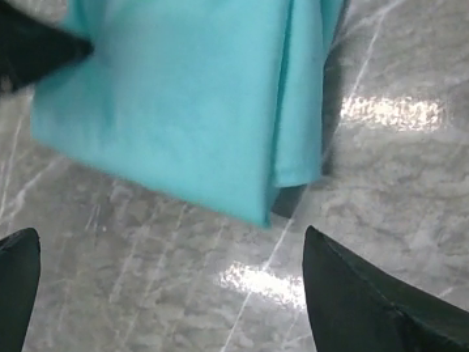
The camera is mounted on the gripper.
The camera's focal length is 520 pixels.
### Could you estimate how far the cloth at (207, 0) is from the camera? Answer in centimetres. No need to be exact.
The camera is 32 cm from the cloth at (207, 0).

### left or right for the cloth at (207, 0)
From what I can see, right.

